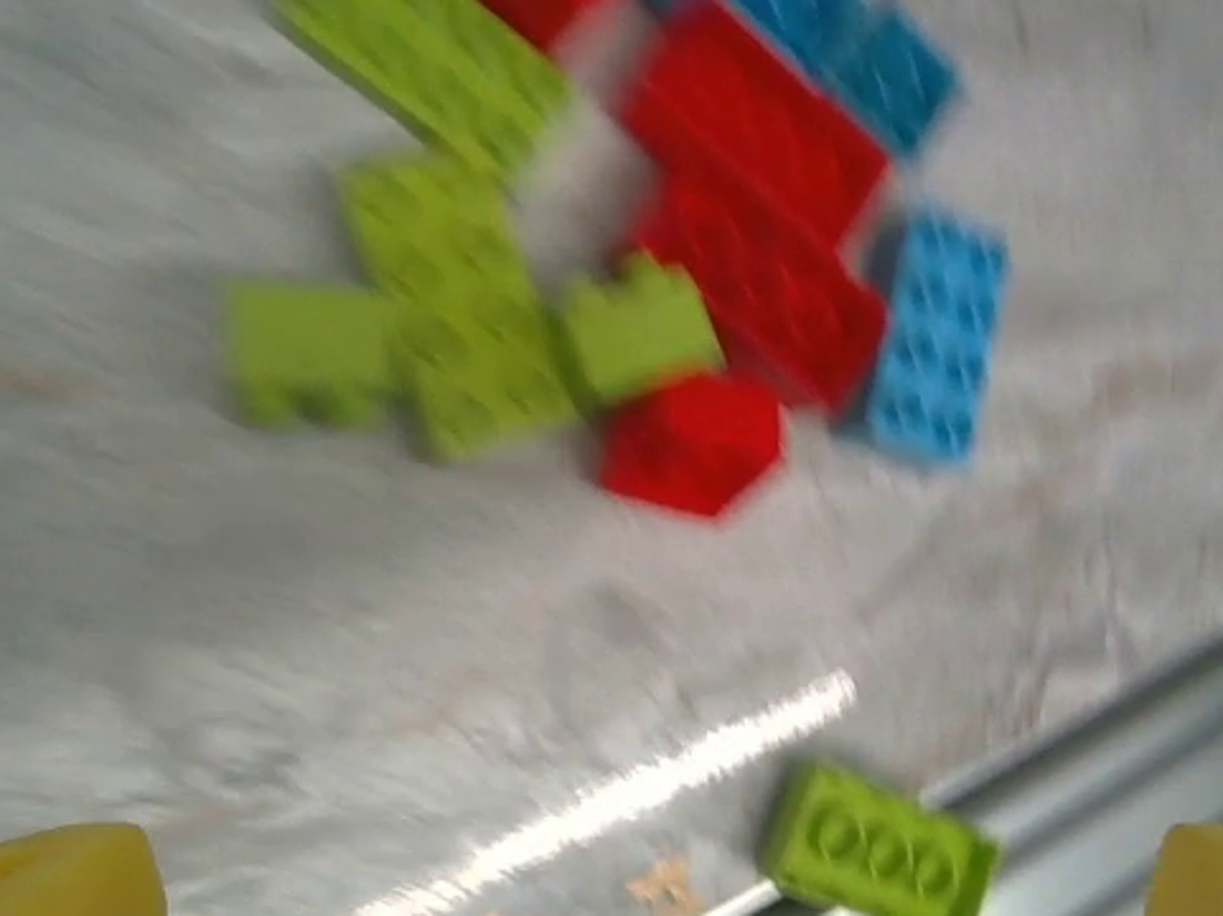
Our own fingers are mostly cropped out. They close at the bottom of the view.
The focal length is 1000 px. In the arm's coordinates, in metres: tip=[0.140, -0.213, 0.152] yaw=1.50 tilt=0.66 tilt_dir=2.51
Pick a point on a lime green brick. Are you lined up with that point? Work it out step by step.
Lime green brick: pixel (311, 357)
Where the gripper would land, going straight down: (412, 719)
Error right in the picture: about -0.026 m
Error up in the picture: about 0.072 m
Picture right, in the arm's axes = (cos(yaw), sin(yaw)) = (cos(1.50), sin(1.50)) = (0.071, 0.997)
Picture up, in the arm's axes = (-sin(yaw), cos(yaw)) = (-0.997, 0.071)
Move = error right * picture right + error up * picture up = -0.026 * (0.071, 0.997) + 0.072 * (-0.997, 0.071) = (-0.074, -0.021) m
New position = tip + move = (0.140, -0.213) + (-0.074, -0.021) = (0.066, -0.234) m
Distance to move = sqrt((-0.074)^2 + (-0.021)^2) = 0.077 m
Lined up (within 0.02 m)? 0.077 >= 0.02, so no
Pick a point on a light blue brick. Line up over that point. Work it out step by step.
Light blue brick: pixel (921, 403)
Where the gripper would land, going straight down: (412, 719)
Error right in the picture: about 0.121 m
Error up in the picture: about 0.076 m
Picture right, in the arm's axes = (cos(yaw), sin(yaw)) = (cos(1.50), sin(1.50)) = (0.071, 0.997)
Picture up, in the arm's axes = (-sin(yaw), cos(yaw)) = (-0.997, 0.071)
Move = error right * picture right + error up * picture up = 0.121 * (0.071, 0.997) + 0.076 * (-0.997, 0.071) = (-0.067, 0.126) m
New position = tip + move = (0.140, -0.213) + (-0.067, 0.126) = (0.073, -0.087) m
Distance to move = sqrt((-0.067)^2 + 0.126^2) = 0.143 m
Lined up before moving (within 0.02 m)? 0.143 >= 0.02, so no
